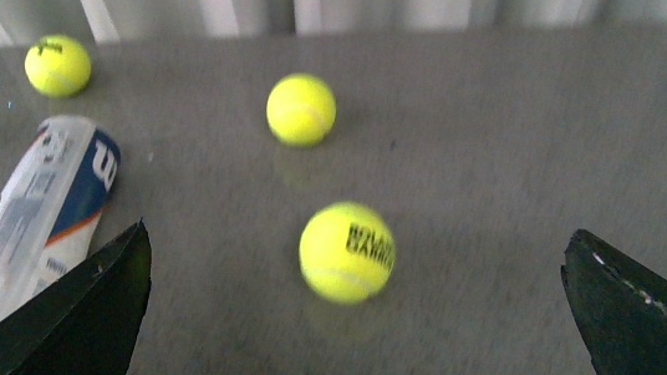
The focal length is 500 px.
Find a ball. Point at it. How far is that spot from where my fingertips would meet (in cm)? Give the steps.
Where the fingertips would meet: at (346, 239), depth ≈ 10.0 cm
Ball: at (347, 247), depth ≈ 33.4 cm
Forward = object depth - fingertip depth = 33.4 - 10.0 = 23.4 cm
Right of the fingertips ≈ 1.9 cm
Down from the fingertips ≈ 5.8 cm
Total distance = √(forward² + right² + down²) = √(23.4² + 1.9² + 5.8²) = 24.2 cm
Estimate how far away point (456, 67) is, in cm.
59.2
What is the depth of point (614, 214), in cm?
41.5
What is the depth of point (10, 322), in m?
0.072
